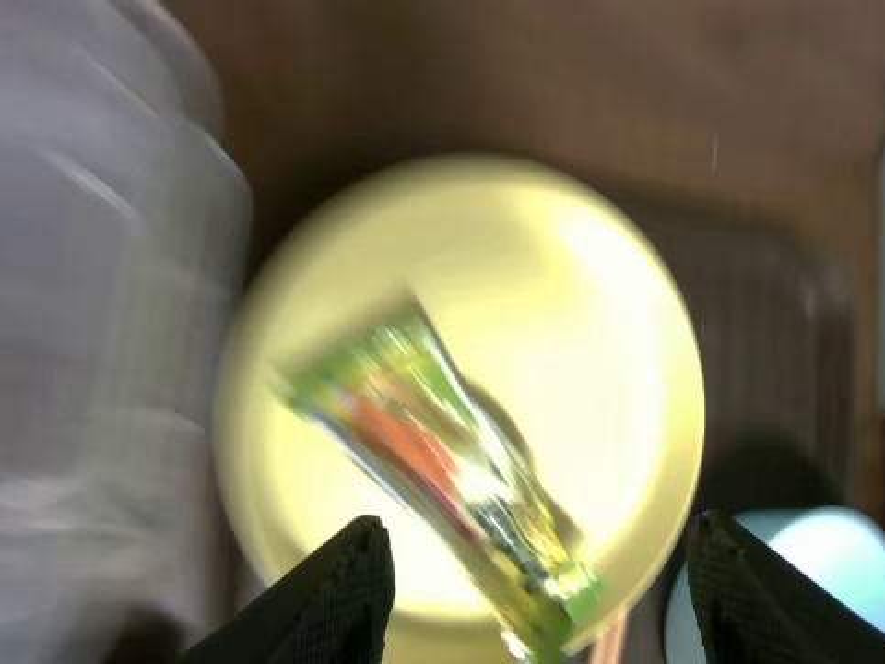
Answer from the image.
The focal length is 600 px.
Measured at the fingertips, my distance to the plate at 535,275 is 16.4 cm.
